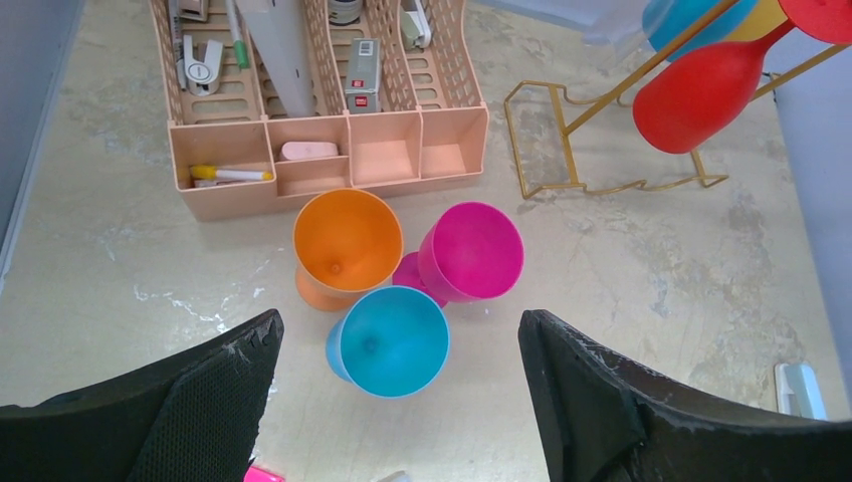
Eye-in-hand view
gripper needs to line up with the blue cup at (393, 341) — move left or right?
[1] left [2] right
1
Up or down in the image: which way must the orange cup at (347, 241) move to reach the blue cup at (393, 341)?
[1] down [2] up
1
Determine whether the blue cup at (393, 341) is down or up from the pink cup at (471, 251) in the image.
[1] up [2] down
2
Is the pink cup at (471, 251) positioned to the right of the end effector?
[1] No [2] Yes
2
